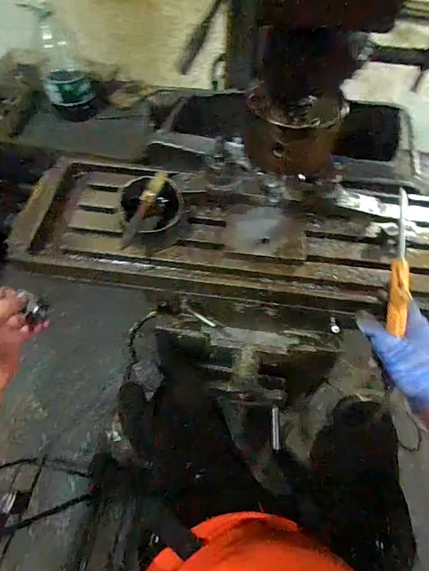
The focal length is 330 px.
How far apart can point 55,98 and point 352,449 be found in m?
1.507

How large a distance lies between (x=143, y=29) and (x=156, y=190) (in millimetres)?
1183

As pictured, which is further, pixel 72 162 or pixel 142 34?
pixel 142 34

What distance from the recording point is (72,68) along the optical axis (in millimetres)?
1268

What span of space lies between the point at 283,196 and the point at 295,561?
0.482 m

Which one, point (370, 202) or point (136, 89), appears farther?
point (136, 89)

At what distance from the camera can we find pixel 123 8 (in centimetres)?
125.0

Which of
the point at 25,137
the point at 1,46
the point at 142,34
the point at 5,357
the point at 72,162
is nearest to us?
the point at 5,357

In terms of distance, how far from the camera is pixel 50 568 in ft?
3.361

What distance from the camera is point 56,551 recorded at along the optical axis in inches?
41.51

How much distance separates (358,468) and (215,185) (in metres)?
0.533

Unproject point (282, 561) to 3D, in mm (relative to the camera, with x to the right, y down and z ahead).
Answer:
(69, 278, 332)

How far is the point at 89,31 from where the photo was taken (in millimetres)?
1246

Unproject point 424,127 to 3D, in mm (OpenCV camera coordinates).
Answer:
(1083, -817, 1694)

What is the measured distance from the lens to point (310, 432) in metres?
0.608

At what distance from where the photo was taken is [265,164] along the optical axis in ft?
1.777

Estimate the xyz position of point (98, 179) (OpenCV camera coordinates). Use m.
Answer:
(-0.220, -0.201, 0.633)

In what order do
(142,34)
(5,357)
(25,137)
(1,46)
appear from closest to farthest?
(5,357) < (142,34) < (25,137) < (1,46)

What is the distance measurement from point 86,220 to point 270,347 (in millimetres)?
407

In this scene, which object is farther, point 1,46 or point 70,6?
point 1,46

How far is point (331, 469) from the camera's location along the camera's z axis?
1.895ft

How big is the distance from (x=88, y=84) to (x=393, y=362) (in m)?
1.496

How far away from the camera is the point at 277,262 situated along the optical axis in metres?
0.533
